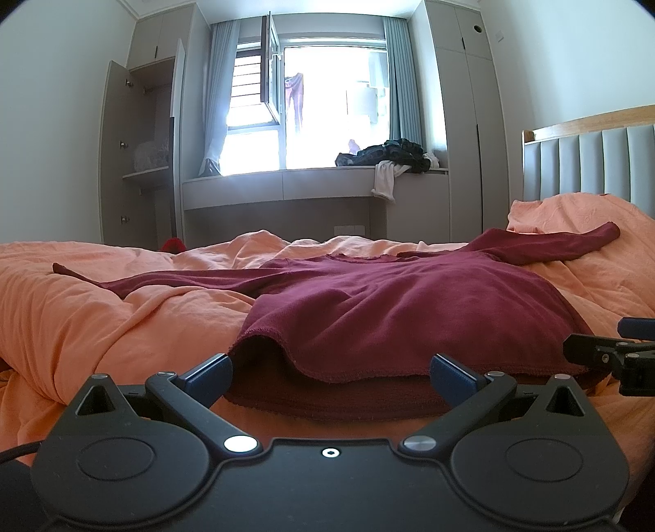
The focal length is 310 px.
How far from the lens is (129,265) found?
645 millimetres

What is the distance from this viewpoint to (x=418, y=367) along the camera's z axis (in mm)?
205

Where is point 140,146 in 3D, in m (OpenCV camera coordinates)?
(-1.447, -1.027, 1.777)

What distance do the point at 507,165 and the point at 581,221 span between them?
1584 millimetres

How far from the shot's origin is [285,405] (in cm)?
18.5

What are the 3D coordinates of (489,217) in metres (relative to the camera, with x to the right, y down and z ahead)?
(1.105, -0.467, 1.941)

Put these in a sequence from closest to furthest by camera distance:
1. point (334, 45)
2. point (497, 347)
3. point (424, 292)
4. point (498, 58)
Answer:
point (497, 347) < point (424, 292) < point (498, 58) < point (334, 45)

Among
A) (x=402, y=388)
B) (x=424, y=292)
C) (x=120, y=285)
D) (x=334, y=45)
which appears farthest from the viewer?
(x=334, y=45)

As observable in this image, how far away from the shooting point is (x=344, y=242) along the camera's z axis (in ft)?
2.708

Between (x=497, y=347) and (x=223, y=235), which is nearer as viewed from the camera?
(x=497, y=347)

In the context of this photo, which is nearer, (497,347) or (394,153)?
(497,347)

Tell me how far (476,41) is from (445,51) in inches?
14.28

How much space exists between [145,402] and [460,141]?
2.221 meters

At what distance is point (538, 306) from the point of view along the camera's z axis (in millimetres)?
289

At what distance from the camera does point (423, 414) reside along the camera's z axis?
0.609 ft

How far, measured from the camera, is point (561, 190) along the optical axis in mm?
1136

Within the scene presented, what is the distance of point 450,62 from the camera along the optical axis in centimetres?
167.5

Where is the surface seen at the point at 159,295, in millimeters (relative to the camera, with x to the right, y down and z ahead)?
(-190, 13, 296)

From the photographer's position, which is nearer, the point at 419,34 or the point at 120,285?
the point at 120,285

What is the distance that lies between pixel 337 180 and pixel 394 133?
2.737 ft

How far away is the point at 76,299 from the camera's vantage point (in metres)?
0.261

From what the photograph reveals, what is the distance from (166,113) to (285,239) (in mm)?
1562

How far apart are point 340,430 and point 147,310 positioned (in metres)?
0.226
